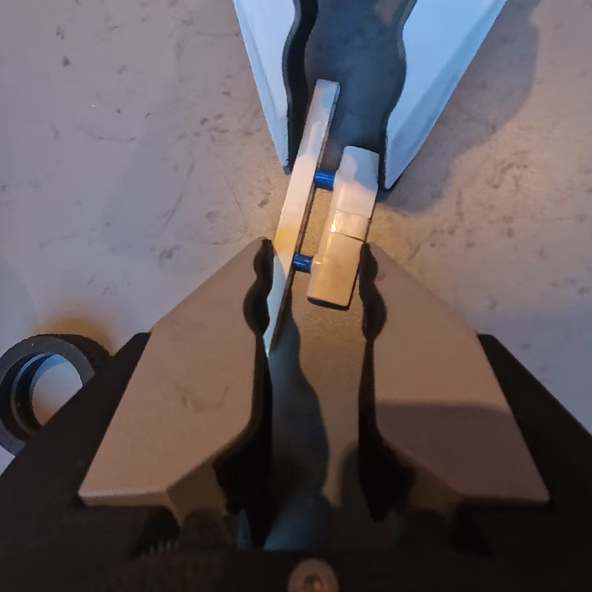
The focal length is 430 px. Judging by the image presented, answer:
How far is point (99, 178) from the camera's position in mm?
172

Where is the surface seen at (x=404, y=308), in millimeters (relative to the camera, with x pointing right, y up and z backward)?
(27, -3, -100)

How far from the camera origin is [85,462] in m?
0.070

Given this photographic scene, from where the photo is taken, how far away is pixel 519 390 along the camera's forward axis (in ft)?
0.258

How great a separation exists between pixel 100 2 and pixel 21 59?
0.133ft

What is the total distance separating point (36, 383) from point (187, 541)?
13.6 centimetres

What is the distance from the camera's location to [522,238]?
14.6cm

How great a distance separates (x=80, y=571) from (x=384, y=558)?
0.127 ft

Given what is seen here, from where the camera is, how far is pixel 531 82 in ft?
0.492

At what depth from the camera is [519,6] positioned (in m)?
0.153

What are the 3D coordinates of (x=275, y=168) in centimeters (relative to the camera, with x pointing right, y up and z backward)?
(-0.6, 4.9, -16.2)

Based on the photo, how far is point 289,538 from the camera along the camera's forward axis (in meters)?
0.148

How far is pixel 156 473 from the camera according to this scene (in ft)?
0.222

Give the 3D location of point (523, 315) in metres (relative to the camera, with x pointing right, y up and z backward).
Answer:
(0.080, -0.006, -0.143)

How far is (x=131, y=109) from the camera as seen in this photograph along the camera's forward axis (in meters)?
0.173
